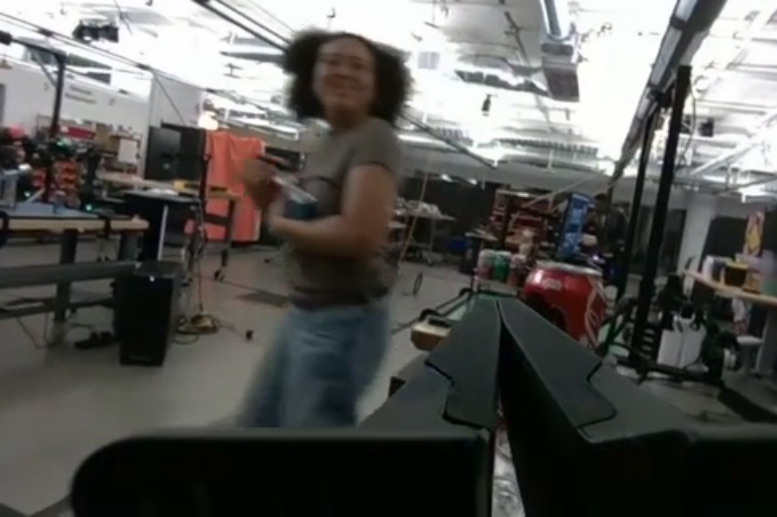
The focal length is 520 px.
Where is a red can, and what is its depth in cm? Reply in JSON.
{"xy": [564, 287], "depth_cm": 40.3}
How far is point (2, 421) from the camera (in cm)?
236.6
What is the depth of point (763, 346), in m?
3.27
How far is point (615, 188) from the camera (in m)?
5.48
